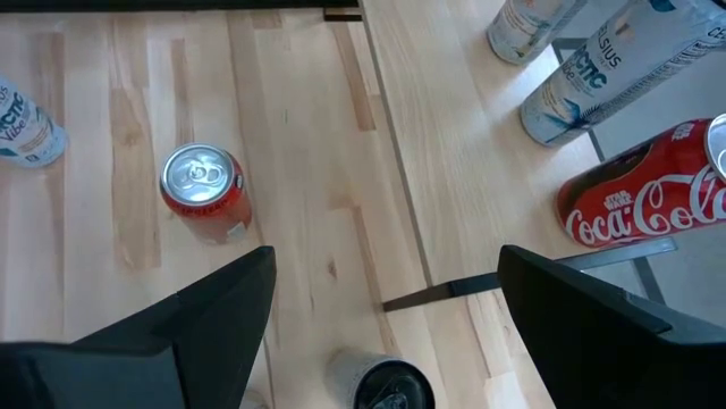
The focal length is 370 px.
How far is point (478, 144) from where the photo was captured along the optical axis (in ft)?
1.06

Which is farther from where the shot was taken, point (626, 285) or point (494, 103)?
point (626, 285)

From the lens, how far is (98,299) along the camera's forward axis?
1.156 feet

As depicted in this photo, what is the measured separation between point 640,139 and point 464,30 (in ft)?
5.98

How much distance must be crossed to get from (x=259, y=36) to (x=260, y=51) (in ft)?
0.08

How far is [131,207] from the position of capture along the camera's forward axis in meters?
0.39

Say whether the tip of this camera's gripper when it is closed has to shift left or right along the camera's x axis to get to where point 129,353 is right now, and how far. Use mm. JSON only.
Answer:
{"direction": "left", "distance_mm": 41}

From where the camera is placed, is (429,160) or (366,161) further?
(366,161)

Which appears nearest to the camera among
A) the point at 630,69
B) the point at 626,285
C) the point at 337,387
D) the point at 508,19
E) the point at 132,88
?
the point at 630,69

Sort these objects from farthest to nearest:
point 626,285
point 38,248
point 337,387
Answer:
1. point 626,285
2. point 38,248
3. point 337,387

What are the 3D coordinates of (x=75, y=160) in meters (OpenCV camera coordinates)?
(-0.303, -0.043, 0.388)

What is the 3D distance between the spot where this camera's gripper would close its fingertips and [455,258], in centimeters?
18.7

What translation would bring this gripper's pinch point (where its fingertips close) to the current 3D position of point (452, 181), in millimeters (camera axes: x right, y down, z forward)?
(65, -35, 196)

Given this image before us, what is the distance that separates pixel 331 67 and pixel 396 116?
218 millimetres

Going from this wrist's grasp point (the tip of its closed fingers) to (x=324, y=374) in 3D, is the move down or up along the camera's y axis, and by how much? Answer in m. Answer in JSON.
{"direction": "down", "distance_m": 0.157}

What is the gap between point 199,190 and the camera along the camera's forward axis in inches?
11.12

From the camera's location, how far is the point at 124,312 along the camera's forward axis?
35.3 cm

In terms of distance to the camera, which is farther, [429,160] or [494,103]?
[494,103]

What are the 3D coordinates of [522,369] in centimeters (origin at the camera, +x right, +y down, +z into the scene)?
(18.4, 19.1, 41.5)

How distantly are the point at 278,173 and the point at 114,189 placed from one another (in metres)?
0.17

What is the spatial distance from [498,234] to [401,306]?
12.6cm

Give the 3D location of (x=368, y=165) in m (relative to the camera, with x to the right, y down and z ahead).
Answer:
(0.010, -0.044, 0.458)

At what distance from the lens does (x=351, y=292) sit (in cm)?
40.4

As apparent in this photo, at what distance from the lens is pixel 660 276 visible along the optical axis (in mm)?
1476

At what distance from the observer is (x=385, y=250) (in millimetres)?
427

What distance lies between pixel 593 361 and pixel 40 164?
0.48 metres

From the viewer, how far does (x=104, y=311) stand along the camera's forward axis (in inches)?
13.79
